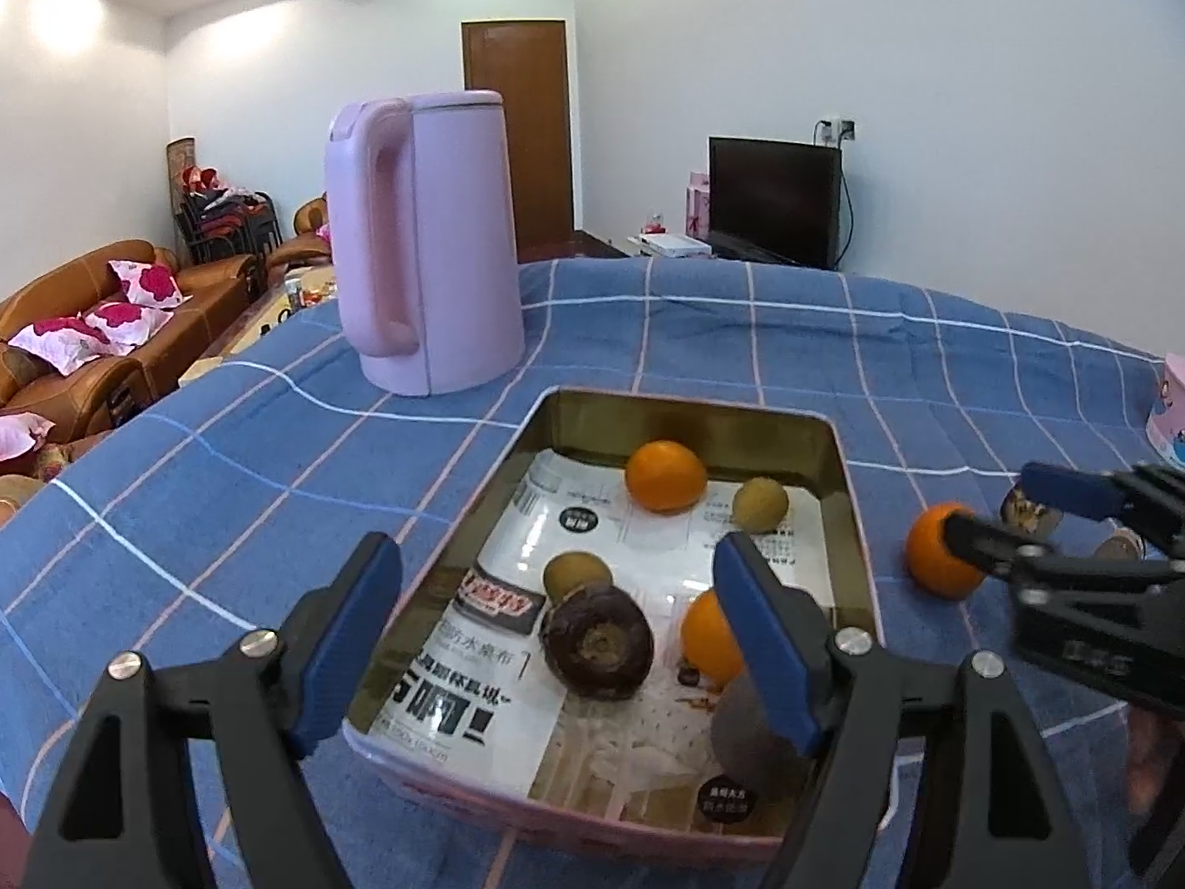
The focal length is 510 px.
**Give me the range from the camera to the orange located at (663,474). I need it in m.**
0.229 m or so.

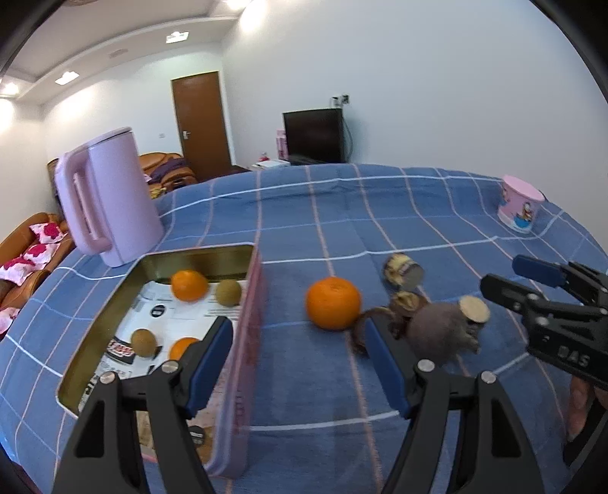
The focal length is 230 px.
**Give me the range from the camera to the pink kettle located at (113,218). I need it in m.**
0.268 m or so.

